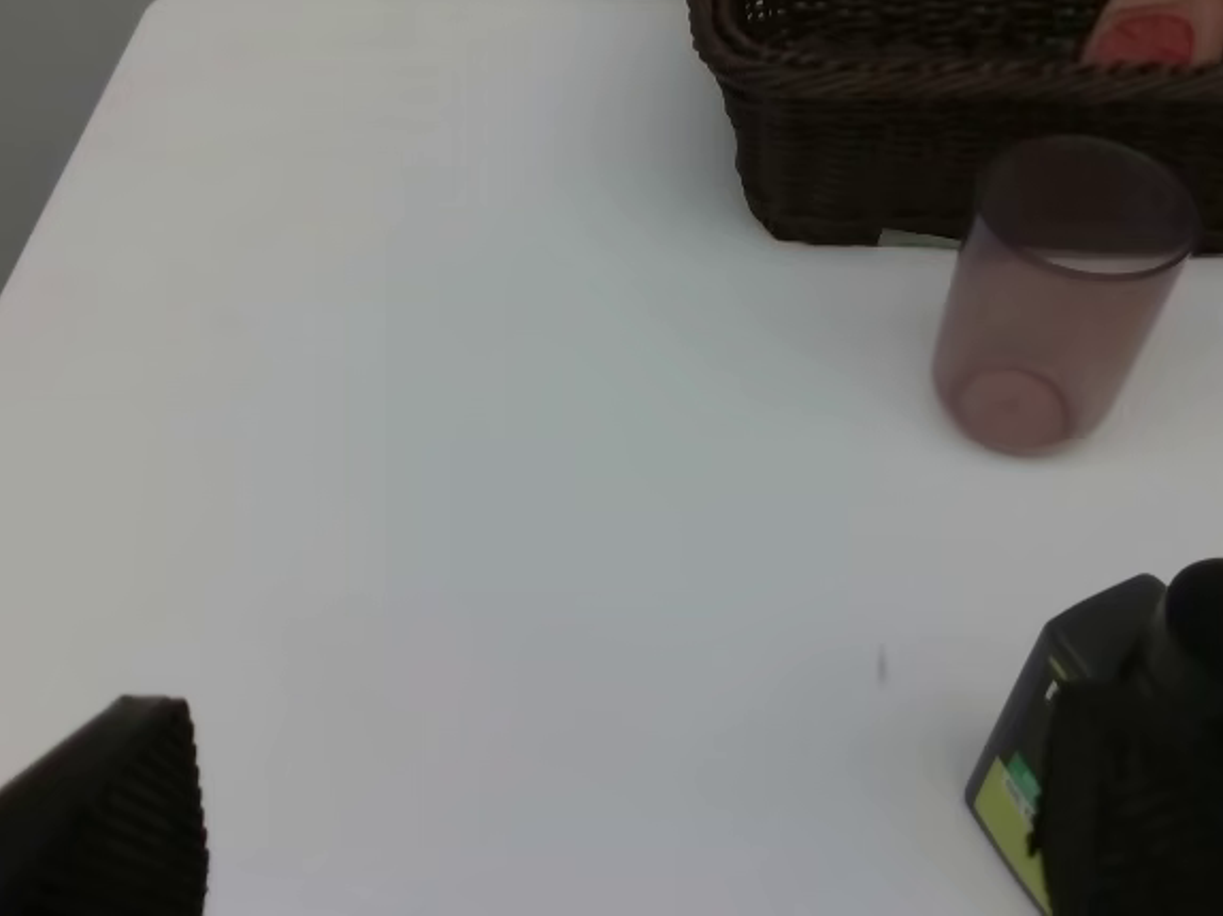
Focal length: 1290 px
Operator: What is the camera-relative position of the translucent pinkish cup, in metres, with the axes x right, y down, z forward?
Robot: 0.156, -0.056, 0.409
